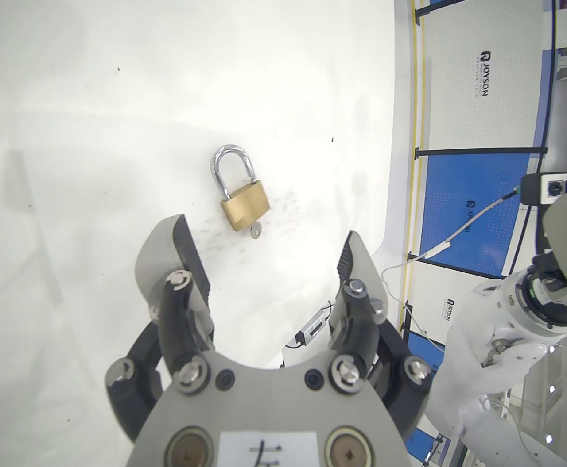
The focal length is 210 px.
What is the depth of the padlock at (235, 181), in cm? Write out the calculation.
Actual span ≈ 9.6 cm
Opposite edges: (221, 146), (258, 235)
Span in pixels = √((258 - 221)² + (235 - 146)²) = 96 px
Distance = focal length · actual span / span in pixels = 210 · 9.6 / 96 = 21.0 cm
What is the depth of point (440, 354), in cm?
290.9
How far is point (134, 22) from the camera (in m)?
0.124
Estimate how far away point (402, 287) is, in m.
3.159
